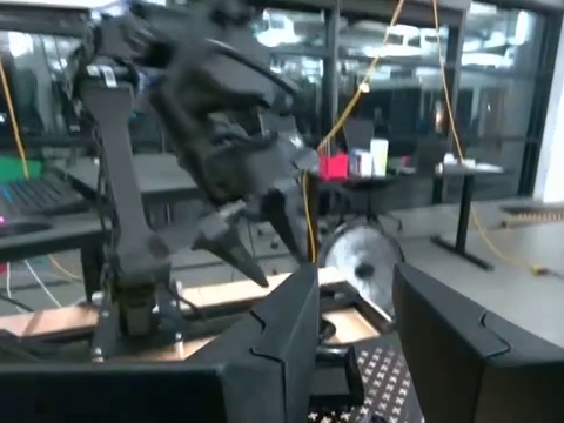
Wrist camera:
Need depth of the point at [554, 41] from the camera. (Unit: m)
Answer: About 4.161 metres.
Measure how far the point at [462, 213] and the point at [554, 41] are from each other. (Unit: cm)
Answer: It's about 286.2 centimetres.
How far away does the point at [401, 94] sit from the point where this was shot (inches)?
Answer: 151.8 inches.
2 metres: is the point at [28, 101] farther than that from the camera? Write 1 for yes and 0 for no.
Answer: 1
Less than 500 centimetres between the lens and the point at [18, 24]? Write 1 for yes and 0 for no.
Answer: 1
